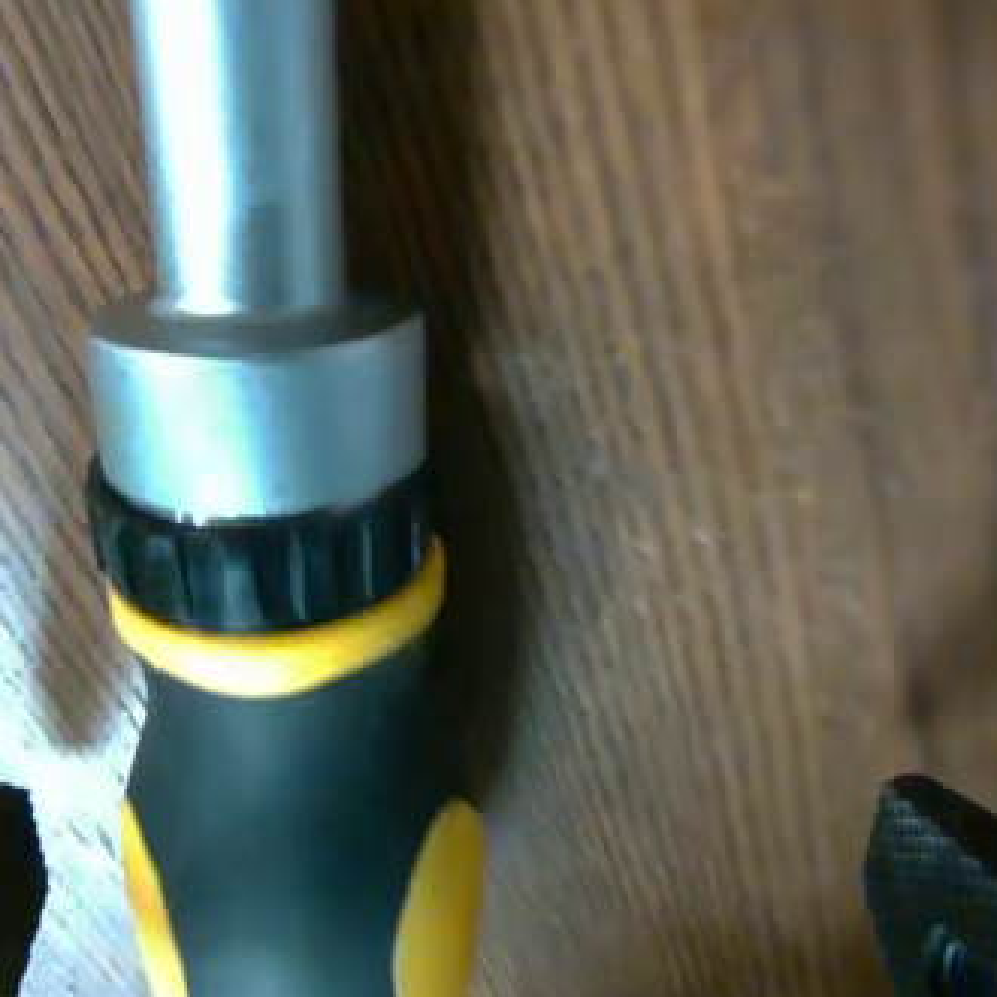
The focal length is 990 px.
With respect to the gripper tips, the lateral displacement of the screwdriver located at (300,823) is 11 mm to the left.
